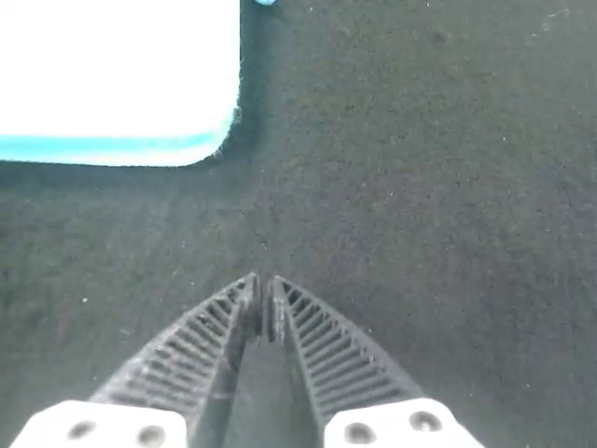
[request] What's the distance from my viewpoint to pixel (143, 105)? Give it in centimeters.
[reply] Approx. 19.1 cm.
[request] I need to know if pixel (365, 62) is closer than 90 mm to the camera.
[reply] No.
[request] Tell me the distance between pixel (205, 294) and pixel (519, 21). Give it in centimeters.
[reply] Approx. 23.4 cm.
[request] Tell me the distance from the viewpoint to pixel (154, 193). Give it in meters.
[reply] Approx. 0.180 m.
